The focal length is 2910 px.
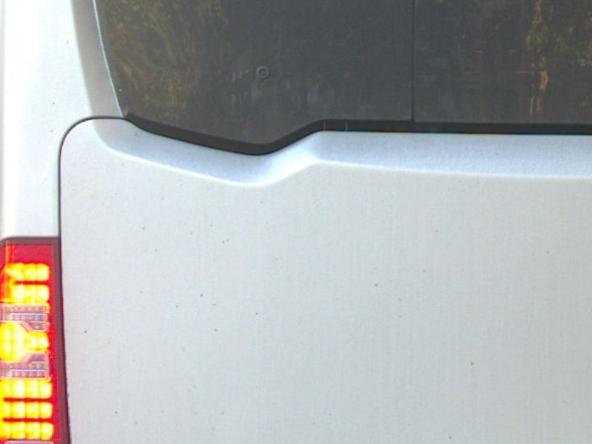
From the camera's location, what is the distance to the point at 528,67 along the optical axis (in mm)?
6043

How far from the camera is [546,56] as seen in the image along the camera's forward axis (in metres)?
5.98

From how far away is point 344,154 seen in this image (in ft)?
20.5

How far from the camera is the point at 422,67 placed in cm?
604

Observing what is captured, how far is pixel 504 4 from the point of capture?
239 inches

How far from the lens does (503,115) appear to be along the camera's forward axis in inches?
239

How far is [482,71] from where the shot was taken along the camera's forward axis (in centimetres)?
605

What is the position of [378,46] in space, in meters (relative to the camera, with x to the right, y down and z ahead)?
(0.17, -0.36, 6.07)

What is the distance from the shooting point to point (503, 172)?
6011 mm

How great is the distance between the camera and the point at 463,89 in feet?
19.9

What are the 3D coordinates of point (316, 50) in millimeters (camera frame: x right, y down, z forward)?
(43, -353, 6059)
